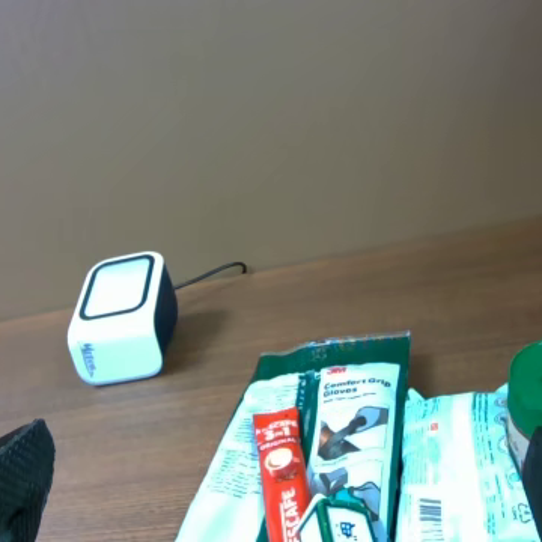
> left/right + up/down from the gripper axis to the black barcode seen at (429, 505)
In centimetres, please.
Right: 7 centimetres, then down: 15 centimetres.
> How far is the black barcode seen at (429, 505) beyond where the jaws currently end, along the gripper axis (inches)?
Roughly 4 inches.
